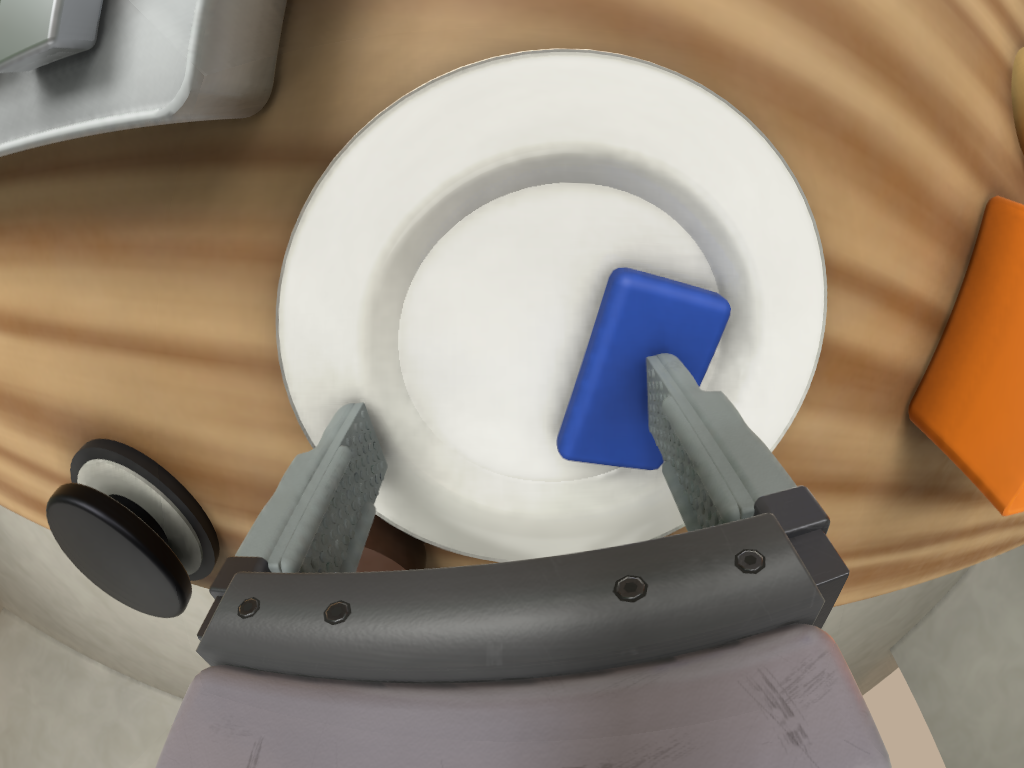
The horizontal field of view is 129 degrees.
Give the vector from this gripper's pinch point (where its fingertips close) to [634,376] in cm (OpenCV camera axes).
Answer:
(4.3, -1.3, -0.3)

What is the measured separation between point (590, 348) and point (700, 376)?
0.042m

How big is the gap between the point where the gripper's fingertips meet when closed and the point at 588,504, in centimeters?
6.3

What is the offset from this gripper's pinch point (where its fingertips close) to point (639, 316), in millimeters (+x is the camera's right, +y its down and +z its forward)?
(41, -32, -14)

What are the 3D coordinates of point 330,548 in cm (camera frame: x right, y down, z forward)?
(-4.7, 4.3, 10.7)

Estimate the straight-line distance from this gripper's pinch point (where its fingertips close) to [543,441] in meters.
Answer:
0.032

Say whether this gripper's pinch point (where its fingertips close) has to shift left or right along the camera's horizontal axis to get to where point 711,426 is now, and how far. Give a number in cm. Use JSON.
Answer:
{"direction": "right", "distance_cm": 4.9}

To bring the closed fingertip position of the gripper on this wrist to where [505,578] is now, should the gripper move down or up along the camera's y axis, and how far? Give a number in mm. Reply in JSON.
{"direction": "down", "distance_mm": 18}

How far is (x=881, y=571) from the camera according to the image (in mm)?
288

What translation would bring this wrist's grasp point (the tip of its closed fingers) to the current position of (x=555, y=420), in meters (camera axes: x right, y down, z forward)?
(0.018, 0.003, 0.021)

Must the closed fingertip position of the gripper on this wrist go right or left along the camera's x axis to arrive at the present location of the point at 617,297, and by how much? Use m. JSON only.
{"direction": "right", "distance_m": 0.034}

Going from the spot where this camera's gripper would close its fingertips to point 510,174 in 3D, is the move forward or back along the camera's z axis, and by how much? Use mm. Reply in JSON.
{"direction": "back", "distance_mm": 30}

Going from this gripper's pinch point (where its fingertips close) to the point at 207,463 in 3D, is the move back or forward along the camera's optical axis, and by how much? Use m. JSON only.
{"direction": "forward", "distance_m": 0.031}

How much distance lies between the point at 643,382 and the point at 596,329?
25 mm

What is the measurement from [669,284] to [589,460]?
0.071 meters

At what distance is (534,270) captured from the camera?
144mm

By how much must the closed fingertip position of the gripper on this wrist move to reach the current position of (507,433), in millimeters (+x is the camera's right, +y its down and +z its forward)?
(-1, 9, 23)

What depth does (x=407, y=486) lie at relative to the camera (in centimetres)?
17.4

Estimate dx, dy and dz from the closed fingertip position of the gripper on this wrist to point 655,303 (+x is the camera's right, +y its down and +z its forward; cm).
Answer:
(4.6, -3.6, -1.6)

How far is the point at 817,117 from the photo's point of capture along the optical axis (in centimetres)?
12.1
